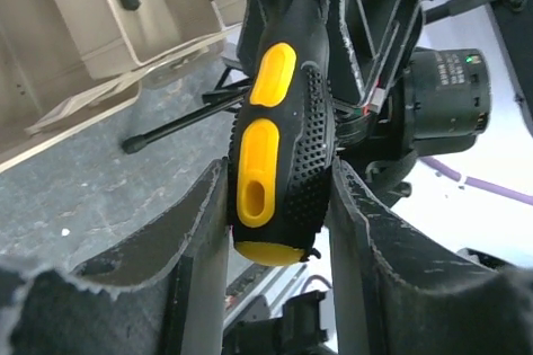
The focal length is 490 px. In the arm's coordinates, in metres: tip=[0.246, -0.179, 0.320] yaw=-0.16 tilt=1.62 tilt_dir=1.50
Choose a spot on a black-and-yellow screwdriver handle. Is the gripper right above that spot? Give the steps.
Black-and-yellow screwdriver handle: at (284, 131)
Going straight down, the gripper lands: left of the picture
Offset right in the picture: about -0.018 m, after correcting for the viewing angle (in raw pixels, the point is right of the landing spot)
Offset up in the picture: about -0.004 m
Picture right, in the arm's axes = (cos(yaw), sin(yaw)) = (cos(-0.16), sin(-0.16)) = (0.987, -0.159)
Picture up, in the arm's axes = (-sin(yaw), cos(yaw)) = (0.159, 0.987)
Move = offset right * picture right + offset up * picture up = -0.018 * (0.987, -0.159) + (-0.004) * (0.159, 0.987) = (-0.018, -0.001) m
Target = tip + move = (0.246, -0.179) + (-0.018, -0.001) = (0.228, -0.180) m
Length of the move = sqrt((-0.018)^2 + (-0.001)^2) = 0.018 m
Lined up (within 0.02 m)? 0.018 < 0.02, so yes
